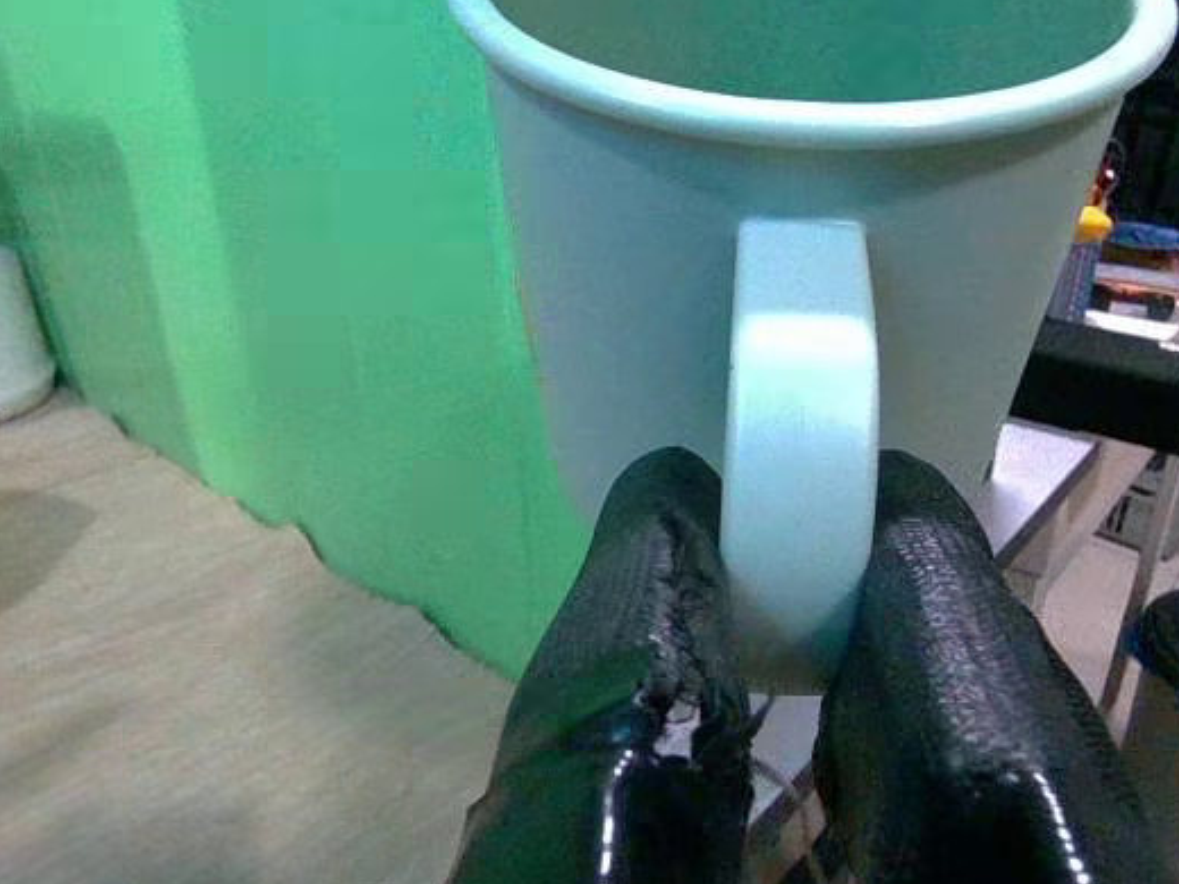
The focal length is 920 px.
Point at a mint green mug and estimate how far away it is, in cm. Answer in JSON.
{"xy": [806, 112], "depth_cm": 7.6}
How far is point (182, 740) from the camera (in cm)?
29.5
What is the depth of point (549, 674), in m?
0.065
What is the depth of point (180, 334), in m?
0.409
